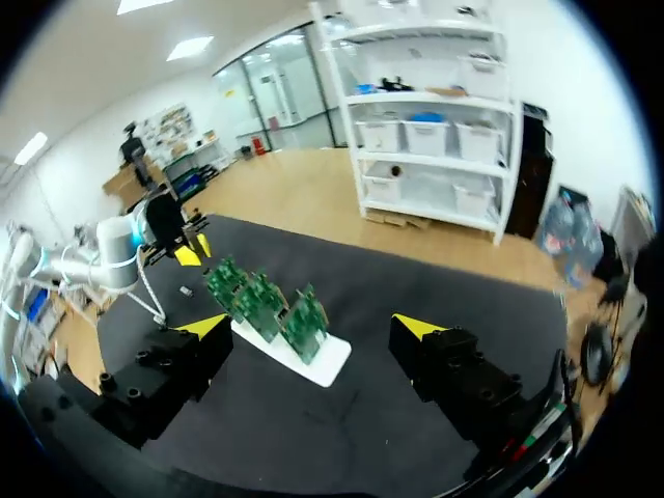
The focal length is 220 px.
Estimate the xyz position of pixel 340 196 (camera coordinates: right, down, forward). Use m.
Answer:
(0.231, -0.461, 2.193)

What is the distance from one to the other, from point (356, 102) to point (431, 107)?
66.3 cm

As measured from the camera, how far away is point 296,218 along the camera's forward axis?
2072 mm

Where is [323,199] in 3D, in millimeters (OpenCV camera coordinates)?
(52, -432, 2218)

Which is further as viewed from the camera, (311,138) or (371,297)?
(311,138)

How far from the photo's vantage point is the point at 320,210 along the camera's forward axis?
2084 millimetres

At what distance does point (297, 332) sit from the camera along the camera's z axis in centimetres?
23.4

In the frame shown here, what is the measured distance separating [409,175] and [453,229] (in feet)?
2.176

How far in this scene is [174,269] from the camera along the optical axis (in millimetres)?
577

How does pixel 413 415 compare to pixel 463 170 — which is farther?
pixel 463 170

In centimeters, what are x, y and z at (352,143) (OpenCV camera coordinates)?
(24.2, -69.9, 143.6)

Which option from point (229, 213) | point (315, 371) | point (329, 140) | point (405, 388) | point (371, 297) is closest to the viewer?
point (405, 388)

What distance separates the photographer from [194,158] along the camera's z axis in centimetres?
380.2

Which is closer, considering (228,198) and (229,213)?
(229,213)

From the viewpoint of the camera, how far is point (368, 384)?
0.847 feet

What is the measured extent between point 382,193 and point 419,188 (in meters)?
0.367

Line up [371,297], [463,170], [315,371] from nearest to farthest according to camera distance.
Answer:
[315,371]
[371,297]
[463,170]

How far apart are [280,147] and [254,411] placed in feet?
15.070

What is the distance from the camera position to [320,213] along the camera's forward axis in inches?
80.17

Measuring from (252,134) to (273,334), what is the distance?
4.937 meters

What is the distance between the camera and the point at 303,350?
25.7 centimetres

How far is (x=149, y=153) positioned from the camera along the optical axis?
9.597ft

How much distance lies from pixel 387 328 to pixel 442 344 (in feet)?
0.931
